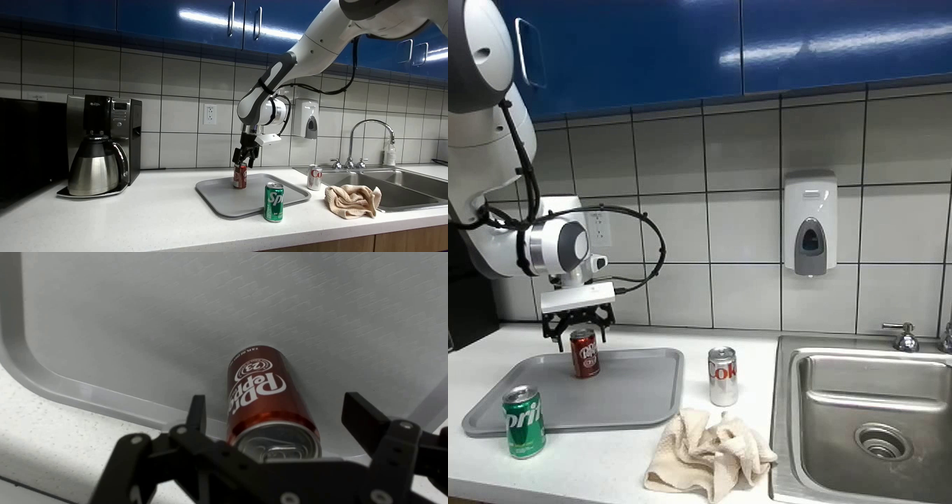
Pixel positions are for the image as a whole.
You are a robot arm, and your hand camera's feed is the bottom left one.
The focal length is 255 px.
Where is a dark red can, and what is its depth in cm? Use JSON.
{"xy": [259, 395], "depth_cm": 15.8}
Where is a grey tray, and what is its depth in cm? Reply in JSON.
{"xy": [139, 322], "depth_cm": 21.9}
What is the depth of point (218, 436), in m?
0.277
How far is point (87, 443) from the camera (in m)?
0.294
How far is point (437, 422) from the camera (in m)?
0.257
